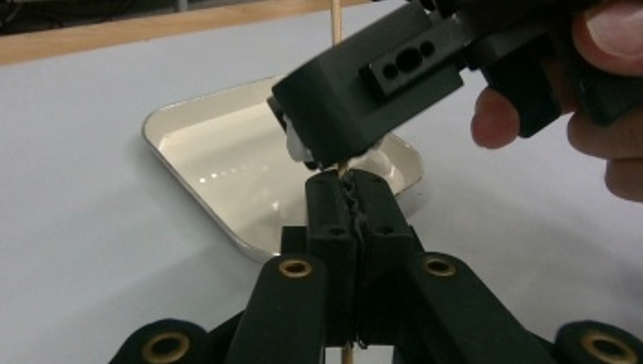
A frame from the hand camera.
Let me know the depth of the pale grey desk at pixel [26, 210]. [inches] 8.3 in.
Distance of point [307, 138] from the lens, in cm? 10.3 cm.
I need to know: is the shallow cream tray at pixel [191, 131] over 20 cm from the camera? Yes.
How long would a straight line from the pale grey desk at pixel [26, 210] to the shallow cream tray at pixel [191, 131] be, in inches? 4.5 in.
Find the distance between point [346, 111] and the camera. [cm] 9.7 cm.
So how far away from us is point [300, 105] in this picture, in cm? 9.9 cm.
